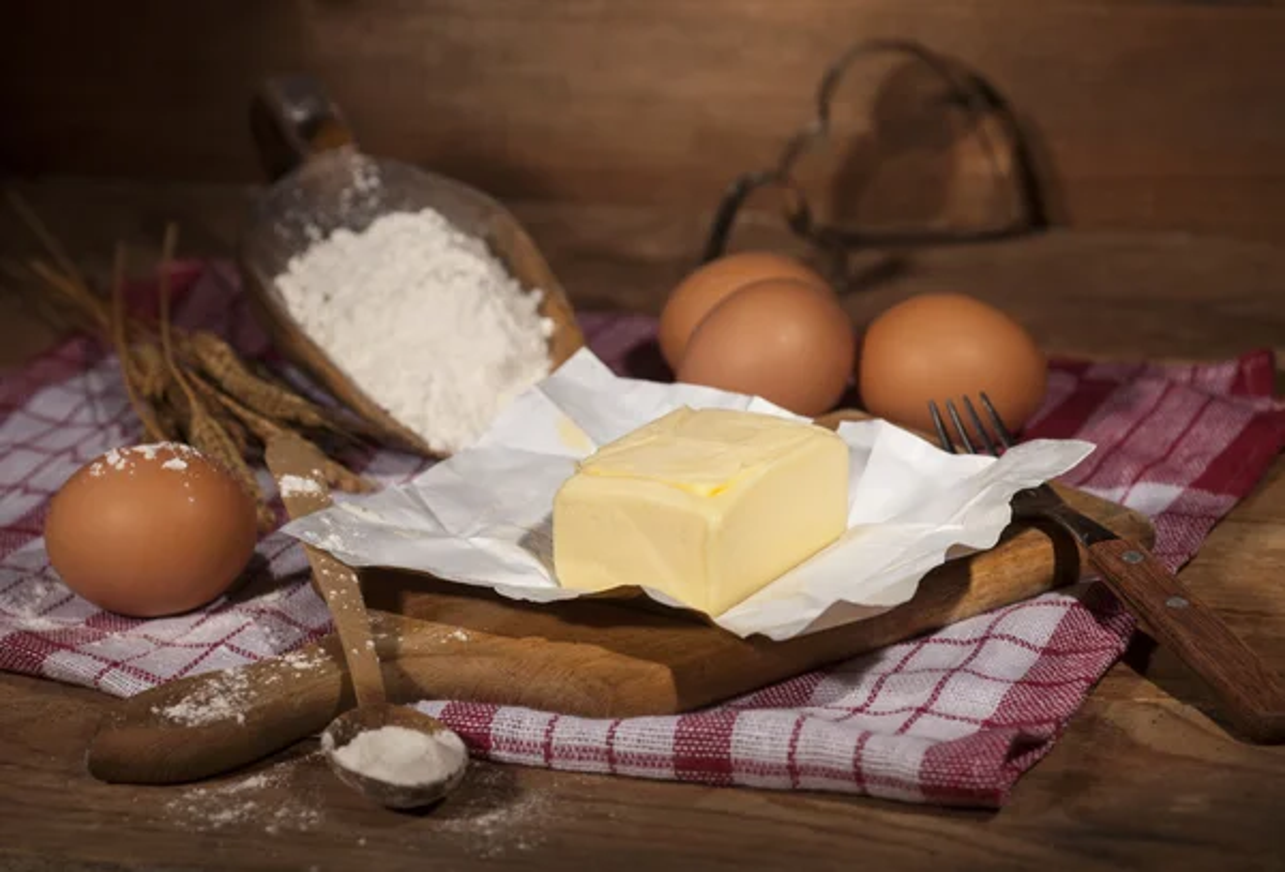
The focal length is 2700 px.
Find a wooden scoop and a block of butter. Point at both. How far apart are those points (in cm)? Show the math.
Wooden scoop: at (354, 204), depth ≈ 97.5 cm
Block of butter: at (701, 506), depth ≈ 69.7 cm
Gap in the image plane ≈ 15.7 cm
Depth gap = 97.5 - 69.7 = 27.8 cm
Total distance = √(gap in the image plane² + depth gap²) = √(15.7² + 27.8²) = 31.9 cm
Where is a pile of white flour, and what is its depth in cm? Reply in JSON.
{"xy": [420, 322], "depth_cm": 89.2}
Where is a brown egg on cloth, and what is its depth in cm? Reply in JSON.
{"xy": [150, 530], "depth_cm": 74.0}
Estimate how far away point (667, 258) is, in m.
1.07
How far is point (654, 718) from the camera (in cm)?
68.8
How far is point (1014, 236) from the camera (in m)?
1.08
